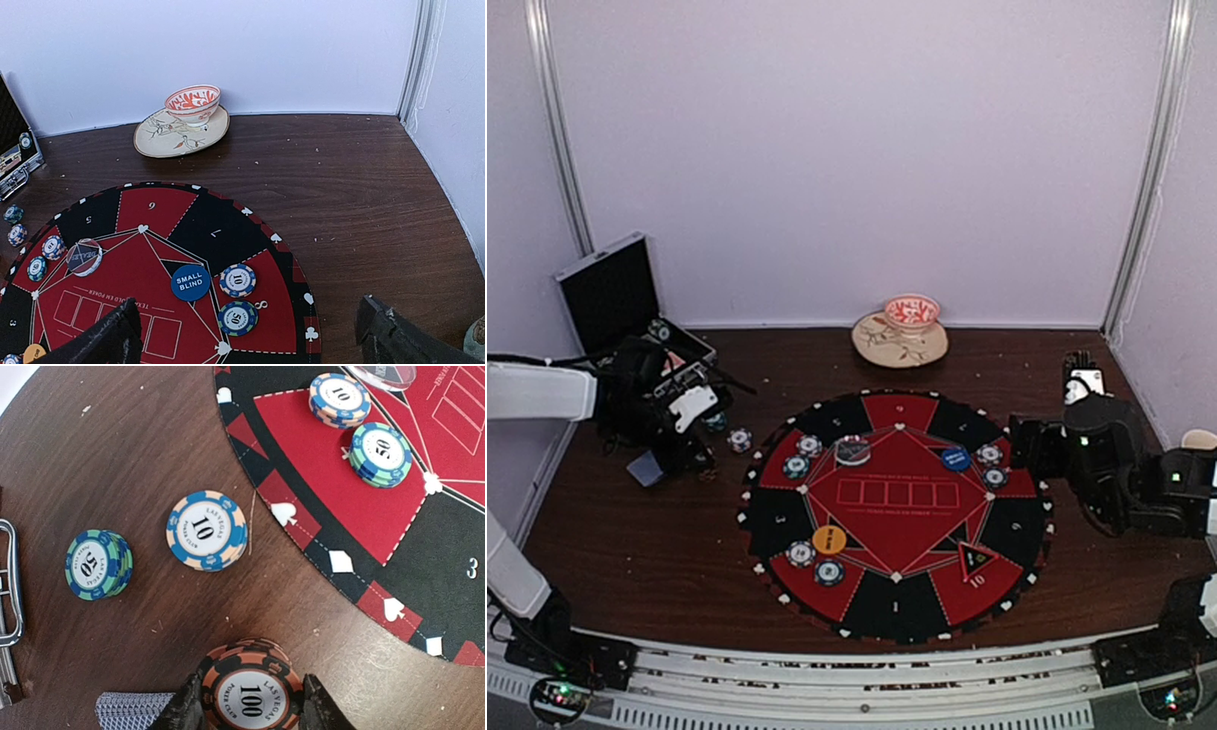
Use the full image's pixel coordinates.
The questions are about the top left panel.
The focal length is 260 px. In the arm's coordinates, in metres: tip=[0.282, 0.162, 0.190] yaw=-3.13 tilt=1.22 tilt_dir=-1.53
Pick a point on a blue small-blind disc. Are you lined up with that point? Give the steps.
Blue small-blind disc: pixel (191, 282)
Going straight down, the gripper lands at: (265, 362)
Gap right in the picture ~ -0.084 m
Gap up in the picture ~ 0.091 m
Picture right, in the arm's axes = (cos(yaw), sin(yaw)) = (cos(-3.13), sin(-3.13)) = (-1.000, -0.012)
Picture up, in the arm's axes = (-sin(yaw), cos(yaw)) = (0.012, -1.000)
Move = gap right * picture right + gap up * picture up = -0.084 * (-1.000, -0.012) + 0.091 * (0.012, -1.000) = (0.085, -0.090) m
Goal = tip + move = (0.282, 0.162) + (0.085, -0.090) = (0.367, 0.072) m
Length of the move = sqrt(0.085**2 + (-0.090)**2) = 0.124 m
Lined up (within 0.02 m)? 0.124 >= 0.02, so no
